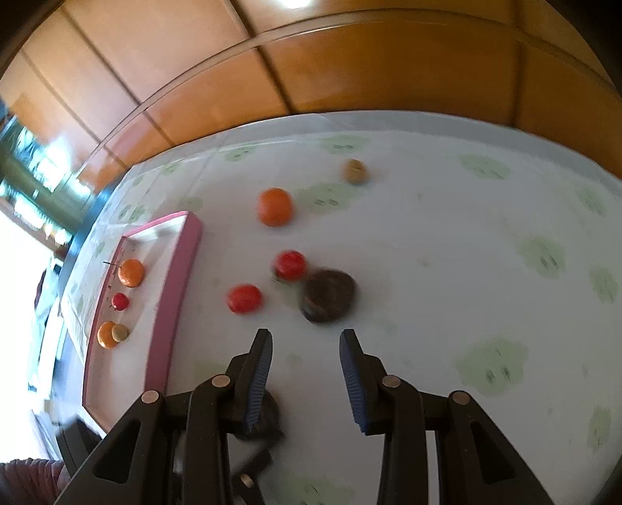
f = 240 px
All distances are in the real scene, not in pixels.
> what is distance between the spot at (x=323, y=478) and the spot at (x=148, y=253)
35.3 centimetres.
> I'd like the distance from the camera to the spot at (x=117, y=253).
30.3 centimetres.
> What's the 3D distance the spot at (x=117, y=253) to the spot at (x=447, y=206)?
46.1 centimetres.
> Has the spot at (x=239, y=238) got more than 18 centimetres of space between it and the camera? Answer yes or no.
Yes.
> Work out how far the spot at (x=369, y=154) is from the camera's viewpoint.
26.1 centimetres.
